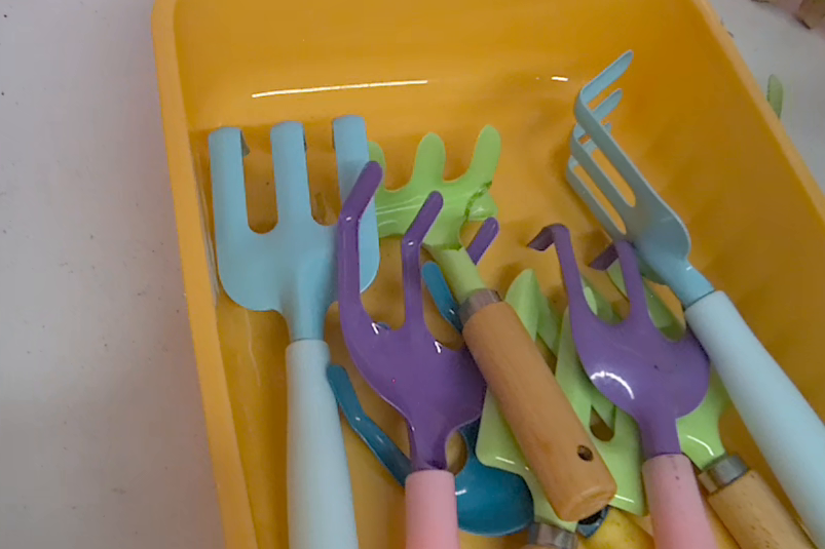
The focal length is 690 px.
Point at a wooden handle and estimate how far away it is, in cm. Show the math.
Pixel: (558, 446)
Opposite edges: (475, 294), (593, 513)
Size in the image = √((593 - 475)² + (513 - 294)²) = 249 px
Physical size ≈ 9.0 cm
Distance = focal length · physical size / size in the image = 690 · 9.0 / 249 = 24.9 cm
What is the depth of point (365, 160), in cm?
29.0
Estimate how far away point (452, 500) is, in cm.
24.3
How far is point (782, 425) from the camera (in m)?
0.269
